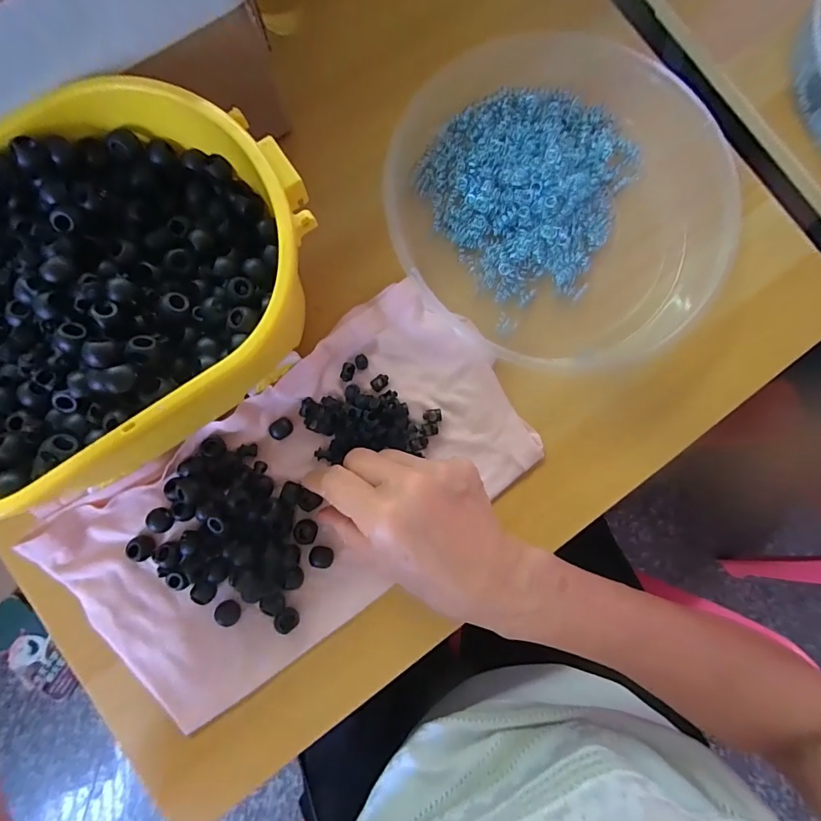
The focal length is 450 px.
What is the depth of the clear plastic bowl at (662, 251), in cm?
31.4
